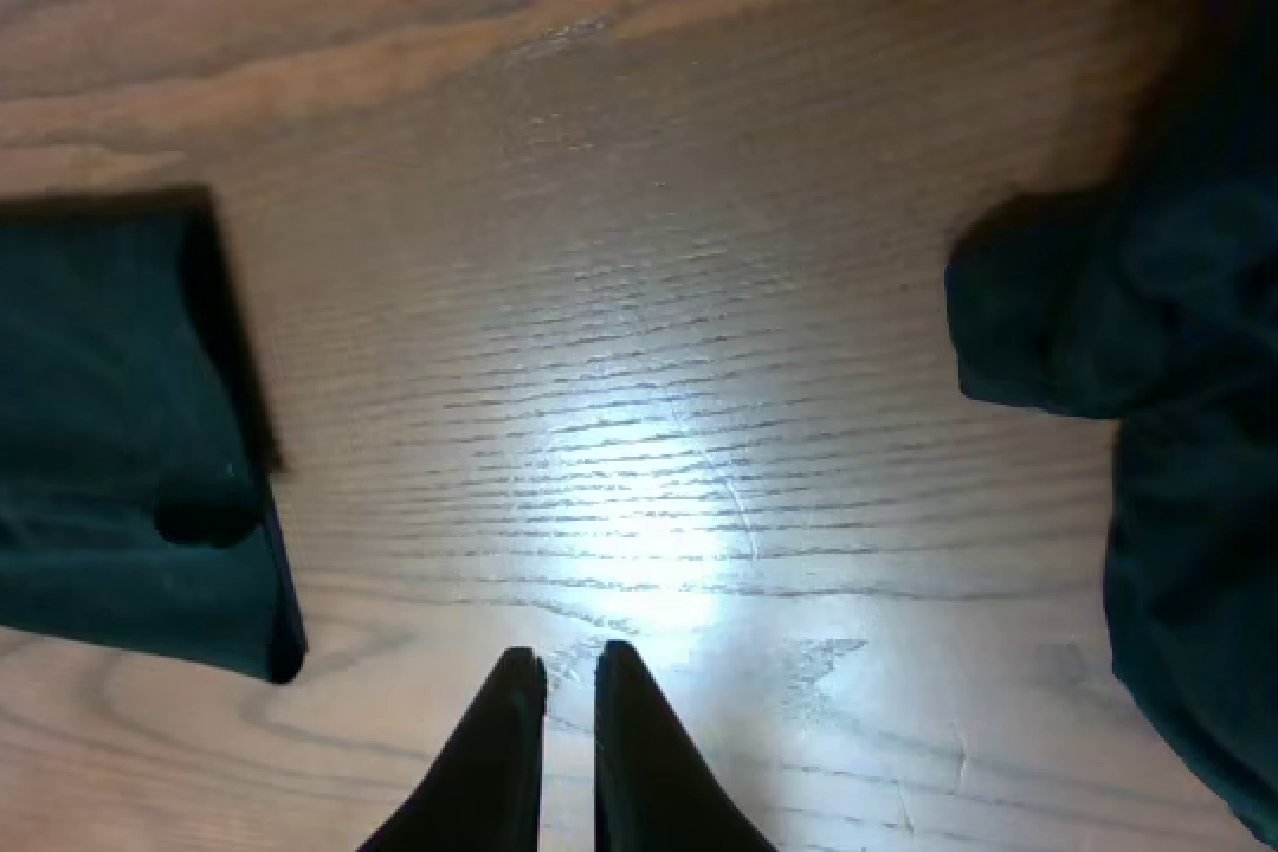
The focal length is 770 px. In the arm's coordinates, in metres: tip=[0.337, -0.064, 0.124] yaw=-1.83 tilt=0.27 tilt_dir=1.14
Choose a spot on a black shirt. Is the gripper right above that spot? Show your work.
Black shirt: at (43, 439)
Spot straight below the gripper: (699, 372)
Error right in the image ≈ -0.244 m
Error up in the image ≈ -0.048 m
Image right, in the arm's axes = (cos(yaw), sin(yaw)) = (cos(-1.83), sin(-1.83)) = (-0.256, -0.967)
Image up, in the arm's axes = (-sin(yaw), cos(yaw)) = (0.967, -0.256)
Move = error right · image right + error up · image up = -0.244 · (-0.256, -0.967) + (-0.048) · (0.967, -0.256) = (0.016, 0.248) m
New position = tip + move = (0.337, -0.064) + (0.016, 0.248) = (0.353, 0.184) m
Length of the move = √(0.016² + 0.248²) = 0.249 m
Lined up (within 0.02 m)? 0.249 ≥ 0.02, so no
